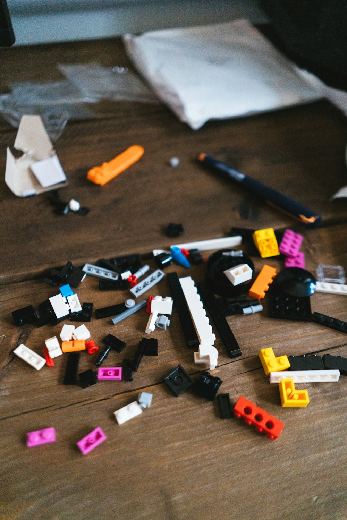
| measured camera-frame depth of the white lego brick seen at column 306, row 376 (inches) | 14 |
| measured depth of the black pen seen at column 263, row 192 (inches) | 18 |
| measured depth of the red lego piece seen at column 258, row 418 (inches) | 14 |
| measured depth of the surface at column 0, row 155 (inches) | 18 |
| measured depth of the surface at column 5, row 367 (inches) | 14 |
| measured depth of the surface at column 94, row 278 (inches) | 16 |
